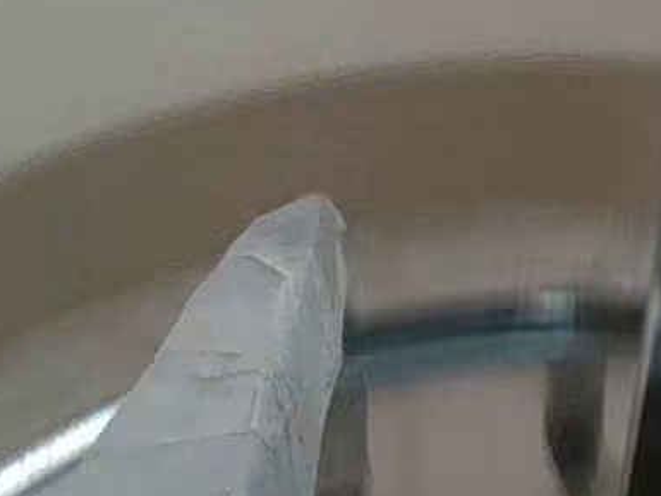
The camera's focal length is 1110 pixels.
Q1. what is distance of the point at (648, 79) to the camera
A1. 16.1 cm

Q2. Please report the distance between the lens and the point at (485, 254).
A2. 14.3 cm

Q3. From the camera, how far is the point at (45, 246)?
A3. 15.3 cm

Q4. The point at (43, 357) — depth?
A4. 14.3 cm

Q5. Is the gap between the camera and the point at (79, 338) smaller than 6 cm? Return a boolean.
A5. False

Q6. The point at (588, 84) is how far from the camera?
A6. 16.0 cm

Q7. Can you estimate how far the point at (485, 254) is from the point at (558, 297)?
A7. 1.1 cm

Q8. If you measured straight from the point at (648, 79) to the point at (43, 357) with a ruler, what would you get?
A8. 9.1 cm

